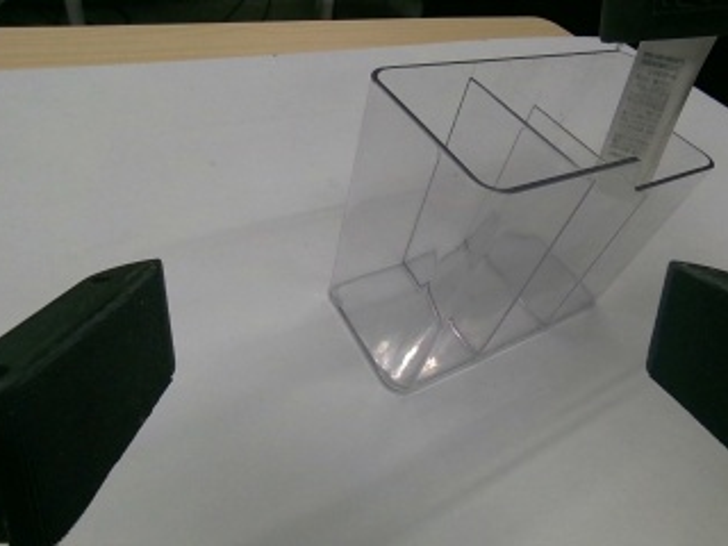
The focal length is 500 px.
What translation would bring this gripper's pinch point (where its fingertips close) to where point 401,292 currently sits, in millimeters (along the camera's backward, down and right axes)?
(-54, -1, 0)

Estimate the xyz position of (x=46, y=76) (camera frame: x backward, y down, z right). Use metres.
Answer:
(-0.284, -0.112, -0.180)

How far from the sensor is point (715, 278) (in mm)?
80

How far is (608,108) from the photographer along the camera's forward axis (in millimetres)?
210

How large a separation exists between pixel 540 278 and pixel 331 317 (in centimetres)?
8.7

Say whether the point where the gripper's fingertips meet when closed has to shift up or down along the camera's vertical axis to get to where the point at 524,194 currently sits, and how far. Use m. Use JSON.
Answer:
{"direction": "up", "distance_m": 0.027}

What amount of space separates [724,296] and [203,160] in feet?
0.79

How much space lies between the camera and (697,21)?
14.4cm

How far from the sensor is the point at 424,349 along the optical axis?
6.76 inches

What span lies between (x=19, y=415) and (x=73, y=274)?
16.6 cm

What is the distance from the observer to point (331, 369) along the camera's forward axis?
0.638 ft

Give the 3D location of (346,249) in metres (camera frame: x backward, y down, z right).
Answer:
(-0.192, -0.009, -0.007)

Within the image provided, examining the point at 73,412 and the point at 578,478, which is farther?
the point at 578,478

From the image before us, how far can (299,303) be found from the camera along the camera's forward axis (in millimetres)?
213

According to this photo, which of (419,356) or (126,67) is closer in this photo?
(419,356)

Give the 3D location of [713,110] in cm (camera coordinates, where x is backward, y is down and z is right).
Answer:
(-45.2, -15.3, 32.9)

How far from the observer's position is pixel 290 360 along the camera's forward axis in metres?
0.19

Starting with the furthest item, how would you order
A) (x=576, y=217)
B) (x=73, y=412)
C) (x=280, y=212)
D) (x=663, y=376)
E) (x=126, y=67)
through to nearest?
(x=126, y=67), (x=280, y=212), (x=576, y=217), (x=663, y=376), (x=73, y=412)

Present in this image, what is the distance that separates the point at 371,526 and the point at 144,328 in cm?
11.4

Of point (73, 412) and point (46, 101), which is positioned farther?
point (46, 101)

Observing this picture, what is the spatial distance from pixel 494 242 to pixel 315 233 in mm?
124

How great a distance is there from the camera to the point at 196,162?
0.26 meters

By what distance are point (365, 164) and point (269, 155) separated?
4.99 inches

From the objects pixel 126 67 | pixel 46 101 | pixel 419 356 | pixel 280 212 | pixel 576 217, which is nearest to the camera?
pixel 576 217

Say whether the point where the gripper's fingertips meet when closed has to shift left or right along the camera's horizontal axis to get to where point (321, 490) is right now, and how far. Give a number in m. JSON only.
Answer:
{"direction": "left", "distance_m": 0.027}

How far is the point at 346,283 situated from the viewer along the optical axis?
200 mm

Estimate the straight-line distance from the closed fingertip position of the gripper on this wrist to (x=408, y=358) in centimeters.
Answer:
7.2
